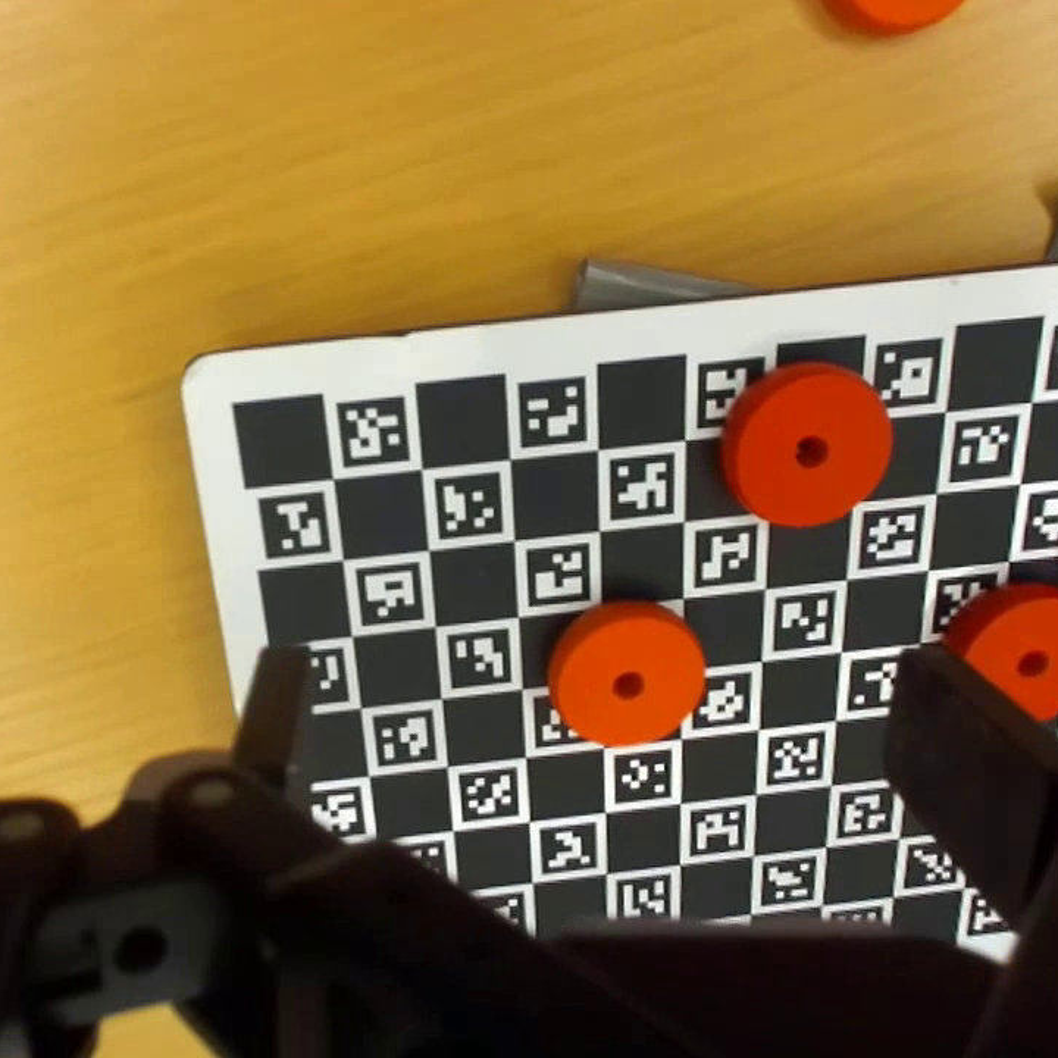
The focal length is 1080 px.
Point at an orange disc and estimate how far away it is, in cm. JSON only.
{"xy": [628, 656], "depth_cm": 25.2}
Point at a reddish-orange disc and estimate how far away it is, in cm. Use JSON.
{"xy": [811, 428], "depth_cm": 23.3}
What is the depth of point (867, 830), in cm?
28.9
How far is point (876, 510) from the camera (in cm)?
25.3
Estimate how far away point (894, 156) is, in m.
0.245
